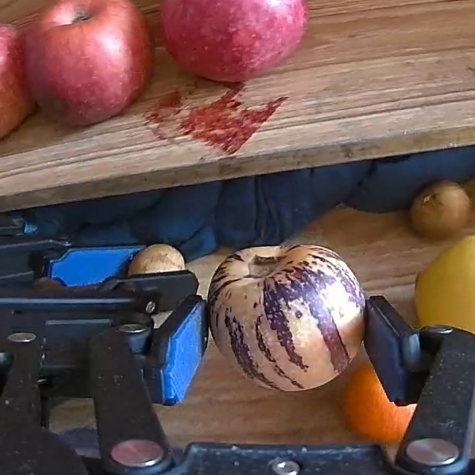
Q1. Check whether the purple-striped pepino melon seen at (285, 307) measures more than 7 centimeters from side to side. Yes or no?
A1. No

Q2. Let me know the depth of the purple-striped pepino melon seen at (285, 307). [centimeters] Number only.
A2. 12.6

